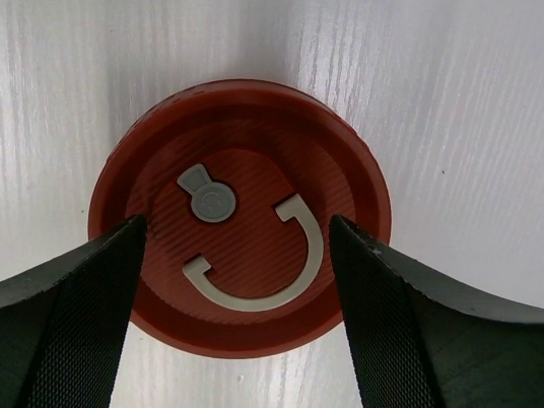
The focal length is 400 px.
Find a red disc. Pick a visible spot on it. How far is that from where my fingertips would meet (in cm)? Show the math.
Where the fingertips would meet: at (234, 221), depth: about 14.9 cm
Red disc: at (266, 141), depth: about 14.6 cm
Ahead = object depth - fingertip depth = 14.6 - 14.9 = -0.3 cm
Right of the fingertips: about 1.2 cm
Down from the fingertips: about -3.0 cm
Straight-line distance = sqrt(ahead^2 + right^2 + down^2) = sqrt((-0.3)^2 + 1.2^2 + (-3.0)^2) = 3.2 cm
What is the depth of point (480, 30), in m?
0.146
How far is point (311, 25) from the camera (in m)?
0.143
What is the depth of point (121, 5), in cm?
13.7
